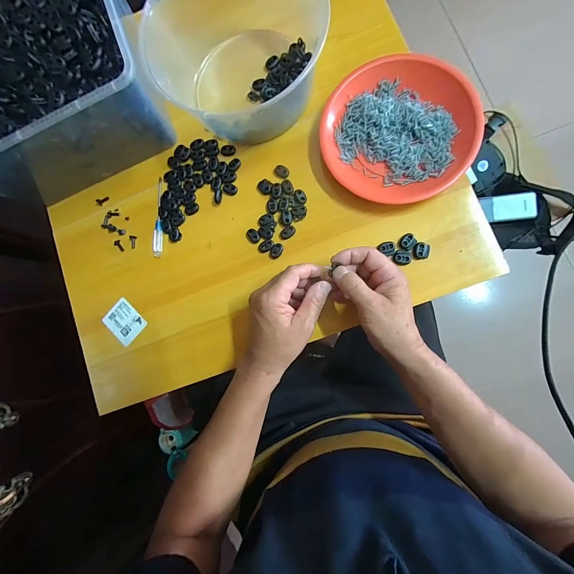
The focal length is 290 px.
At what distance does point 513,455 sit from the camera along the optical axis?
0.966 feet

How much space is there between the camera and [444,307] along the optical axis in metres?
0.92

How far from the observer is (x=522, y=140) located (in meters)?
0.64

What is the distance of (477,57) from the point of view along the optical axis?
1357mm

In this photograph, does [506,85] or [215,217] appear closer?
[215,217]

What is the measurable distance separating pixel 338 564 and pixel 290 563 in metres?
0.04

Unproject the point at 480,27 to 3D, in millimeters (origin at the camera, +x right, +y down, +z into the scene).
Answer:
(859, -1152, 1309)

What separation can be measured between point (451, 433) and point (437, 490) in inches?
2.33

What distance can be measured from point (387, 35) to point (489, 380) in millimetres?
904

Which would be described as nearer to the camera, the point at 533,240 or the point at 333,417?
the point at 333,417

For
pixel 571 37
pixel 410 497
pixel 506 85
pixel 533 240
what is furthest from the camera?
pixel 506 85

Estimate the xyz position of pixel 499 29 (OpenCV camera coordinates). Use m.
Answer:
(0.914, -1.109, 1.268)

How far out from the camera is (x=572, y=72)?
111.7 centimetres

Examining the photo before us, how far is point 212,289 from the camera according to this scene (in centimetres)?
42.7

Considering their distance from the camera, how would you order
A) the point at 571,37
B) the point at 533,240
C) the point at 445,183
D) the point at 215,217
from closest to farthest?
the point at 445,183 → the point at 215,217 → the point at 533,240 → the point at 571,37

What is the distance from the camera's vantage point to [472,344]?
34.54 inches

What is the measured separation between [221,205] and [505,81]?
1593mm

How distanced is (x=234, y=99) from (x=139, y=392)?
0.46m

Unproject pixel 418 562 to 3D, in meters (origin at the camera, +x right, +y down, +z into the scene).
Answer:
(0.096, 0.202, 0.216)

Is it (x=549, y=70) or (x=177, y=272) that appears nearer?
(x=177, y=272)

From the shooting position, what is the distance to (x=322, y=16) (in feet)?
1.09

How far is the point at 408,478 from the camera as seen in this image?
11.74 inches

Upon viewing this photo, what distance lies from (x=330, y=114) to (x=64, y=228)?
1.442 feet
